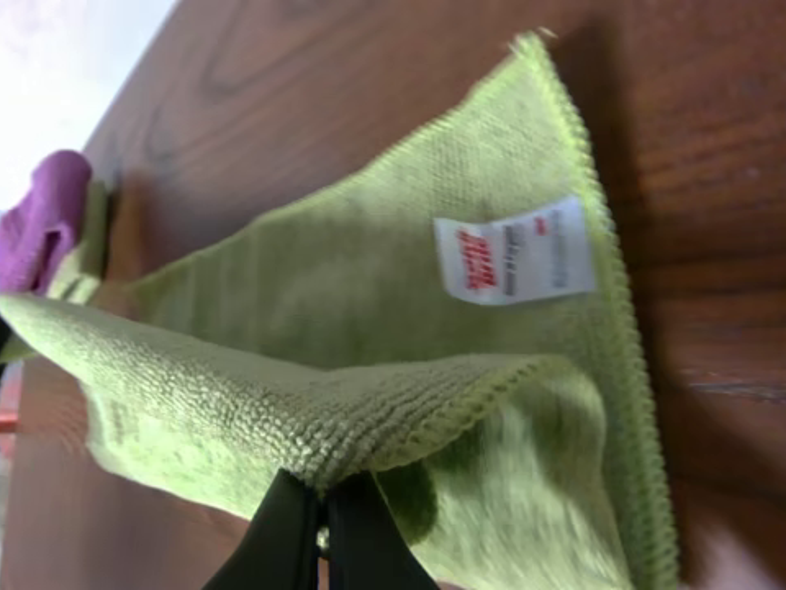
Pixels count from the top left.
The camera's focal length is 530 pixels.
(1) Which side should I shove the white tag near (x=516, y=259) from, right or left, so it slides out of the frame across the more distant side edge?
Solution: Right.
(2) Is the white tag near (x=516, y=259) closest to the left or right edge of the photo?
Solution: Right.
